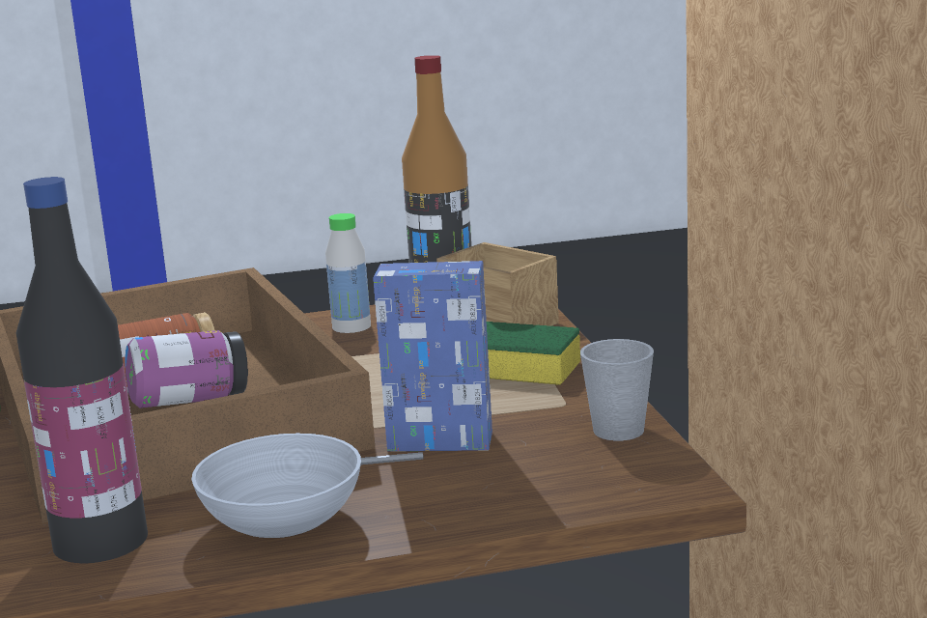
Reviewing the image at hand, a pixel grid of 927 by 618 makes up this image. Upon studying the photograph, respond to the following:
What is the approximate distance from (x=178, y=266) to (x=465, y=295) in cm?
318.1

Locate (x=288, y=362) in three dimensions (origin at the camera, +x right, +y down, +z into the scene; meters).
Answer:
(-0.188, 0.058, 1.454)

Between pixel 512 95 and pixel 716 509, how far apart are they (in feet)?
10.812

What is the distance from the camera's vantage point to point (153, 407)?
1.376 meters

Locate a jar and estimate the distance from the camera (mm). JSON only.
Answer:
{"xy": [185, 368], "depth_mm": 1333}

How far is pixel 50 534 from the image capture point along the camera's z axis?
1088 mm

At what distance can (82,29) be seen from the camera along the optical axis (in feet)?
12.189

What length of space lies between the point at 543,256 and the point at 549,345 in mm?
191

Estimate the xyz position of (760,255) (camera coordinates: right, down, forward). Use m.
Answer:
(0.335, -0.060, 1.527)

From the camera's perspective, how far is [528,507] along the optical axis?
44.17 inches

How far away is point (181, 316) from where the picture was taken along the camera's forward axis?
142.4 cm

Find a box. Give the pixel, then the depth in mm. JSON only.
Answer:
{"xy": [434, 355], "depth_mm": 1210}

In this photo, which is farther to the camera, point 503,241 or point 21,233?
point 503,241

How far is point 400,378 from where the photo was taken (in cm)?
122.0

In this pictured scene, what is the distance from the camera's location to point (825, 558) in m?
1.458

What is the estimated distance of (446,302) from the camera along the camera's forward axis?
119.3 centimetres

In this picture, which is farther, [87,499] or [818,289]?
[818,289]

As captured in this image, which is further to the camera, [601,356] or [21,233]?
[21,233]

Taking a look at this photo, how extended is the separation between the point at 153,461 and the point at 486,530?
0.302 metres
